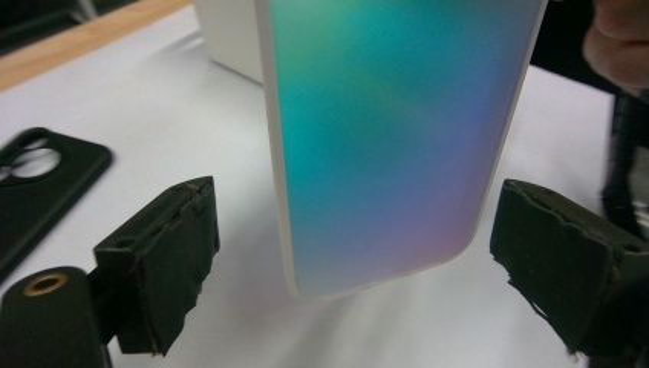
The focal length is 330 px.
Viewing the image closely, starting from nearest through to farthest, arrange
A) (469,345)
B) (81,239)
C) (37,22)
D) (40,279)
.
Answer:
(40,279) → (469,345) → (81,239) → (37,22)

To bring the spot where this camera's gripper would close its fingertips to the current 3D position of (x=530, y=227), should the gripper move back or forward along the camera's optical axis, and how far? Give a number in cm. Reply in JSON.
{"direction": "back", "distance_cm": 3.1}

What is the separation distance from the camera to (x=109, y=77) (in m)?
0.329

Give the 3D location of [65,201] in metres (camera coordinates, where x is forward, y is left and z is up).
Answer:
(0.229, 0.180, -0.012)

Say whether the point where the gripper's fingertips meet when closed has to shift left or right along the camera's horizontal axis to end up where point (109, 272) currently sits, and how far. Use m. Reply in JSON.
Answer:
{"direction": "left", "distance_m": 0.046}

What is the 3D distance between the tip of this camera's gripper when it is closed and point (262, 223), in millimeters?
138

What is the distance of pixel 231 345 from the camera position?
0.617ft

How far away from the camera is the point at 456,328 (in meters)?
0.203

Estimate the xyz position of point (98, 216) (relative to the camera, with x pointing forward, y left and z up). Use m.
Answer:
(0.232, 0.159, -0.023)

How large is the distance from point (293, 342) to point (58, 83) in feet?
1.080

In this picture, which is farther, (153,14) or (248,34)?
(153,14)

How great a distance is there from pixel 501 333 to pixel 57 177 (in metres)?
0.320

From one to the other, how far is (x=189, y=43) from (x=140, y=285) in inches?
15.10

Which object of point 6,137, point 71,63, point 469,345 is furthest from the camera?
point 71,63

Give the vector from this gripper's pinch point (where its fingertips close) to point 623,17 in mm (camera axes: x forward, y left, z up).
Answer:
(1, -94, 65)

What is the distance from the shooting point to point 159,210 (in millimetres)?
70

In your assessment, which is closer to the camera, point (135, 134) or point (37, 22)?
point (135, 134)

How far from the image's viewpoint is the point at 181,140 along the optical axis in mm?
283

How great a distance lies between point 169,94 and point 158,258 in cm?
30.1

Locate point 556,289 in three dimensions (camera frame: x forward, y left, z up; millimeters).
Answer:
(75, -53, -24)

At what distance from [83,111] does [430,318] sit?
0.332m

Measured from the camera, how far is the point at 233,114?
1.008 ft

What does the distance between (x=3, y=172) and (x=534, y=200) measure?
323mm

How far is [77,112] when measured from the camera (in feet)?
0.968

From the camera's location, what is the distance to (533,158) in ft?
0.984

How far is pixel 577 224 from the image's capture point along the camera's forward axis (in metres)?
0.071

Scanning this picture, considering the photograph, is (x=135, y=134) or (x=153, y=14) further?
(x=153, y=14)
